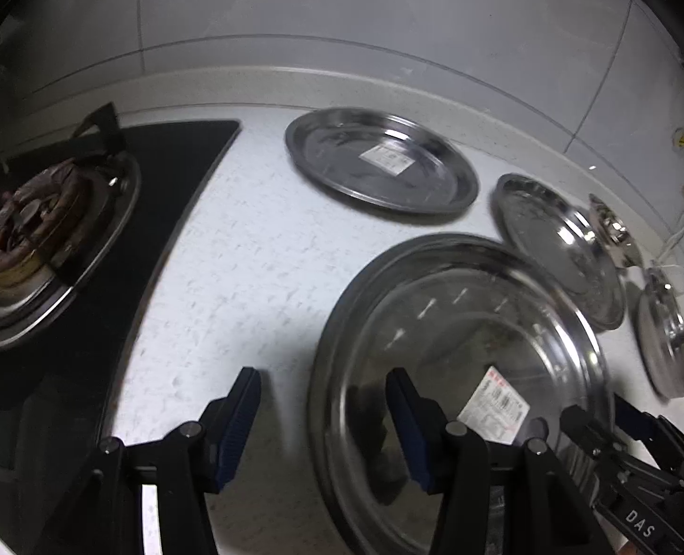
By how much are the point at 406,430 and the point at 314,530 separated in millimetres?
60

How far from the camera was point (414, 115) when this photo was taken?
26.9 centimetres

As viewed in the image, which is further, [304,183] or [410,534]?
[304,183]

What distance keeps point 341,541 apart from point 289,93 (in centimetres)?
34.6

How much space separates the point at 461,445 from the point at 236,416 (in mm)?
70

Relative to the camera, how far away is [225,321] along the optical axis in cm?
13.0

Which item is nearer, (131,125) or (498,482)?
(498,482)

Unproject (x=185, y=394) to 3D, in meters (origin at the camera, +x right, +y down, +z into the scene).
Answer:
(-0.068, 0.051, 0.106)

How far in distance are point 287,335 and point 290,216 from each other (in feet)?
0.263

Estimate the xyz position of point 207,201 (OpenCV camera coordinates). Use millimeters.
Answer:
(-89, -52, 175)

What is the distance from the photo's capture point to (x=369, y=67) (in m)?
0.239

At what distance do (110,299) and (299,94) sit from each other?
253 millimetres

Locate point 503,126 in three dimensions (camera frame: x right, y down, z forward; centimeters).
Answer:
(18.9, -17.8, 26.7)

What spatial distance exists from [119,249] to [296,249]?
4.36 inches

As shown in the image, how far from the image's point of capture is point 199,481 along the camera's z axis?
56mm

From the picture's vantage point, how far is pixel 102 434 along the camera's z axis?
8.3 centimetres

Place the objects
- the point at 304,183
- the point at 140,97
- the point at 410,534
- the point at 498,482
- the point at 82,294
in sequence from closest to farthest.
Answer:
the point at 498,482, the point at 410,534, the point at 82,294, the point at 304,183, the point at 140,97

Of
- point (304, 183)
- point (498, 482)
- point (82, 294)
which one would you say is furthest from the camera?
point (304, 183)

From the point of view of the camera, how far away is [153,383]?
105 mm

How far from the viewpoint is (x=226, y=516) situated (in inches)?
3.13

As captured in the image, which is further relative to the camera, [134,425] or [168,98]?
[168,98]

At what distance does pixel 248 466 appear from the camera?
0.095 metres

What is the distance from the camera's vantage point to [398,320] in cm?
14.0
